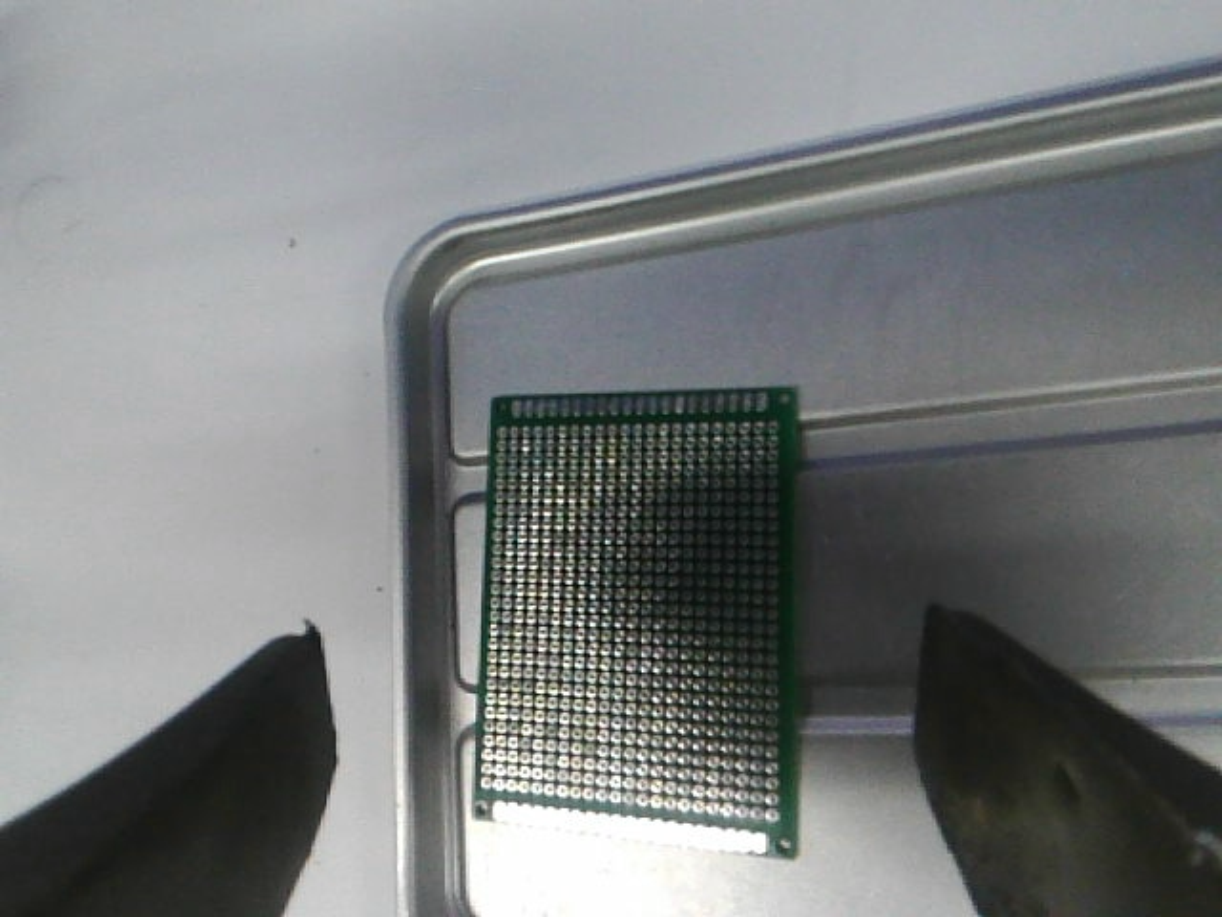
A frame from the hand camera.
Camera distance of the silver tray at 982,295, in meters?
0.166

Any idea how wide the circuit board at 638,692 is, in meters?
0.060

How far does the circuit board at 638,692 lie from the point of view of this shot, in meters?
0.173

